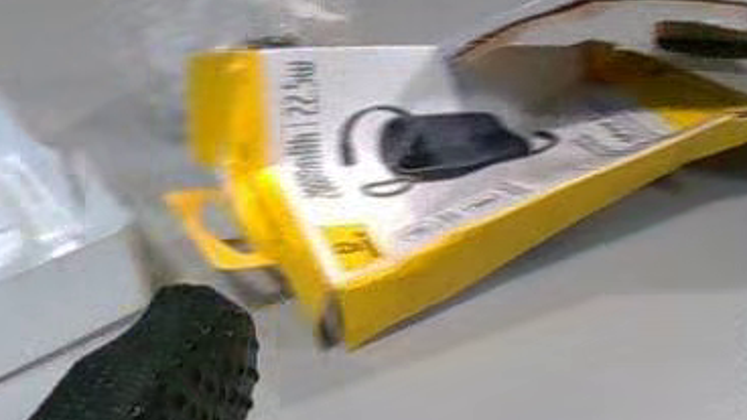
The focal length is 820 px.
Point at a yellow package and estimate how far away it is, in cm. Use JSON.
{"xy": [435, 171], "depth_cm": 29.0}
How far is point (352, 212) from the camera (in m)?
0.267
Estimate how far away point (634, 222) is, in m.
0.314
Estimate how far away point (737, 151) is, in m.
0.353
